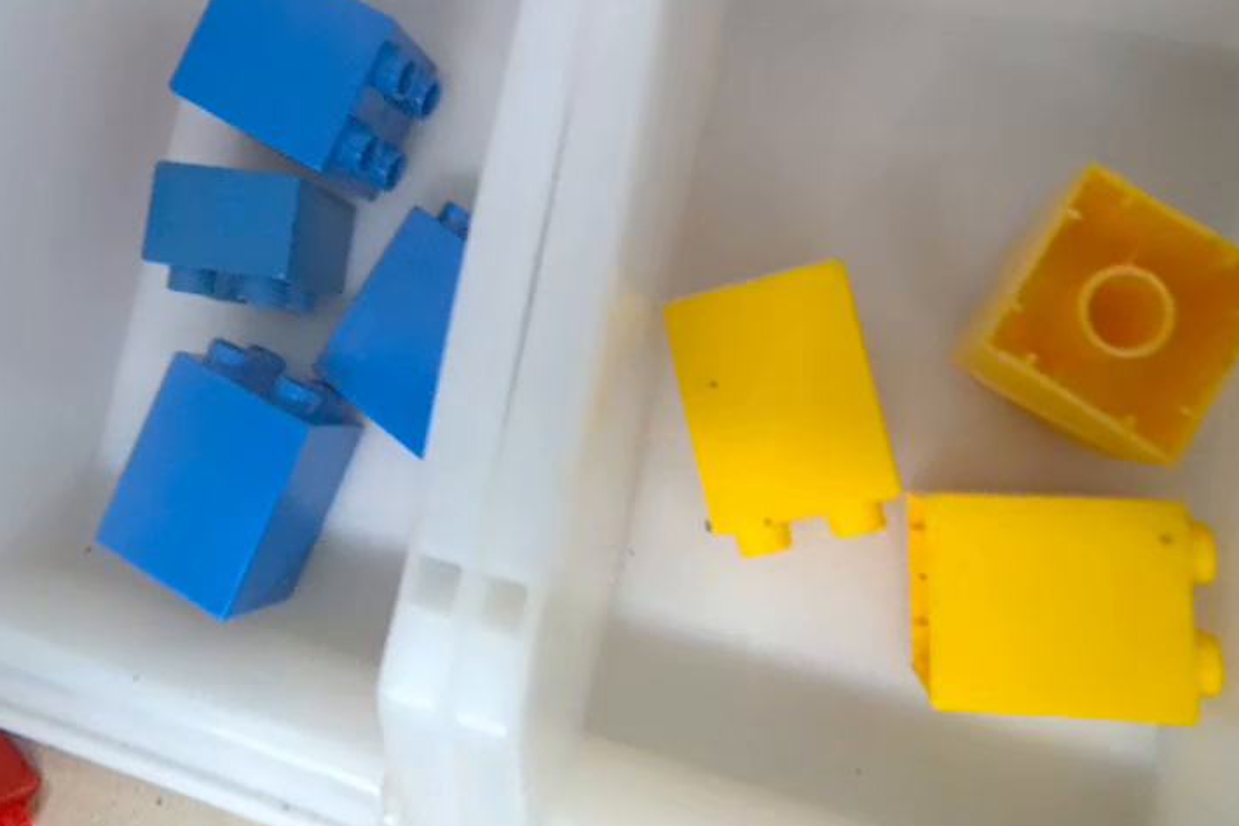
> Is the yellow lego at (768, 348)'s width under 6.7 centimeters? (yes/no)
yes
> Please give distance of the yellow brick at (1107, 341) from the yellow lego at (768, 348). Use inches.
about 2.0 inches
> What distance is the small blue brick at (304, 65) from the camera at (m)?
about 0.233 meters
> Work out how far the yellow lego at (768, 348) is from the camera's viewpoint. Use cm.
about 20.2 centimeters
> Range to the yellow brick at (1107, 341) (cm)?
about 18.6 centimeters
